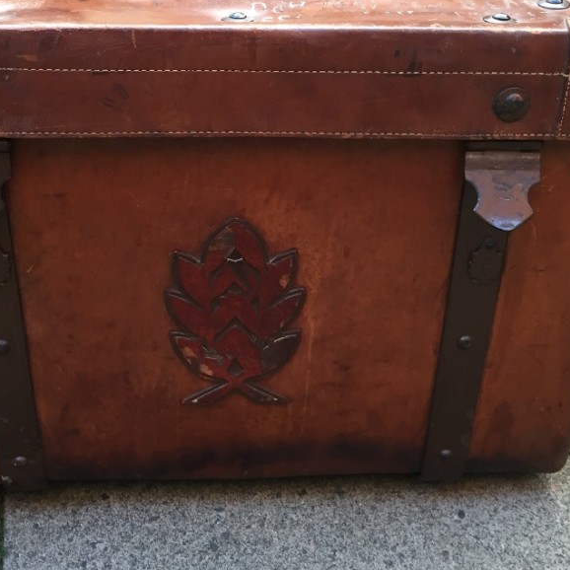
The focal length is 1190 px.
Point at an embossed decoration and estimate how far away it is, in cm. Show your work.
Pixel: (234, 313)
Opposite edges: (234, 390), (236, 218)
Size in the image = sqrt((236 - 234)^2 + (390 - 218)^2) = 172 px
Real size ≈ 13.3 cm
Distance = focal length * real size / size in the image = 1190 * 13.3 / 172 = 92.0 cm
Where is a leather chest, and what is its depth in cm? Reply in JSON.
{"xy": [228, 198], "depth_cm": 88.4}
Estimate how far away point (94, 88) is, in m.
0.826
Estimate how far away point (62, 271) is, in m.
0.902
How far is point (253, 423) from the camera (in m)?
0.974
